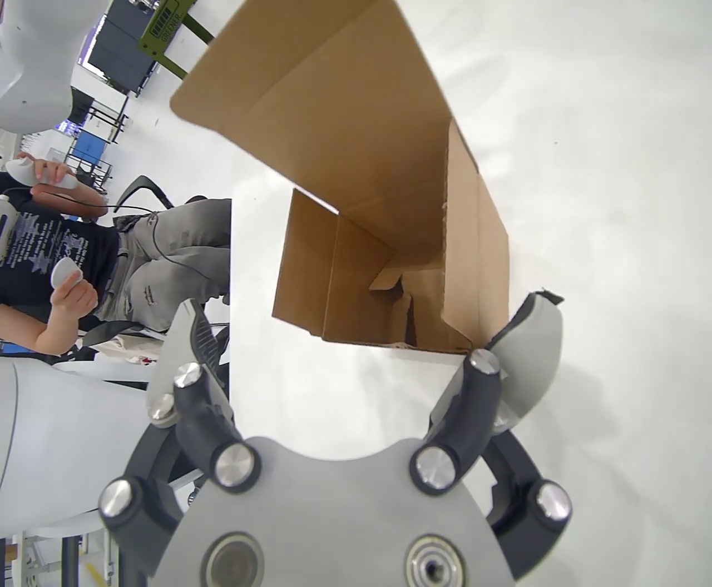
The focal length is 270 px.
Which sits further from the lens, the point at <497, 349> or the point at <395, 416>?
Answer: The point at <395, 416>
Can you see whether the point at <199, 325> or the point at <573, 394> is farther from the camera?
Answer: The point at <573, 394>
How much is the distance from the point at <395, 416> to the point at <392, 195>?
Answer: 0.155 m
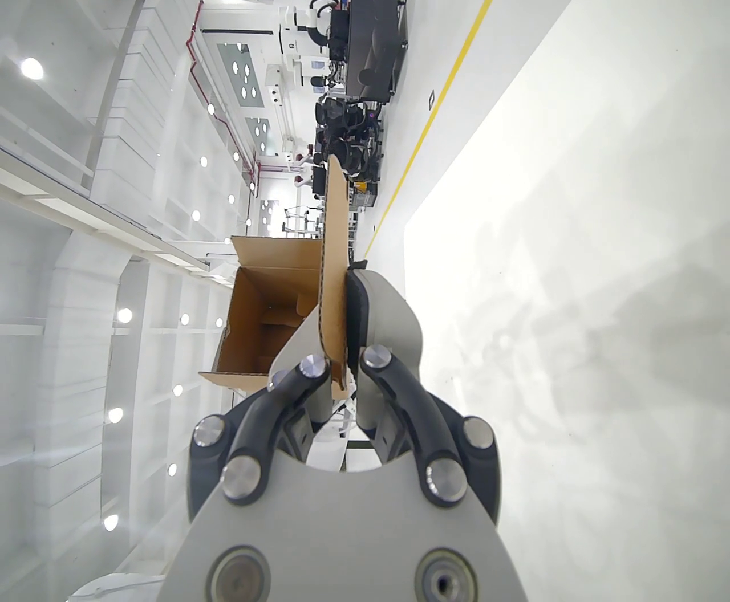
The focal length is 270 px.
Which sits further from the lens, the point at <461, 118> or the point at <579, 308>?
Answer: The point at <461, 118>
Can you see whether the point at <446, 326> or the point at <65, 146> is farther from the camera?
Answer: The point at <65, 146>
How much is the distance from the point at <579, 308> to the point at <578, 84>?
Answer: 0.186 m
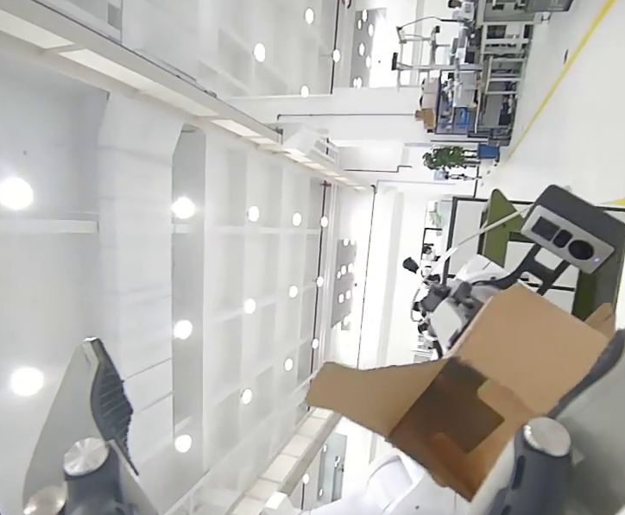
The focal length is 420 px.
Which sits further from the lens, the point at <136, 251> or the point at <22, 308>?
Answer: The point at <136, 251>
Can you see whether the point at <29, 198> or the point at <194, 361> is farther from the camera?
Answer: The point at <194, 361>
How much is the distance from the point at <136, 251> to the point at <29, 198>?
Answer: 1.087 m
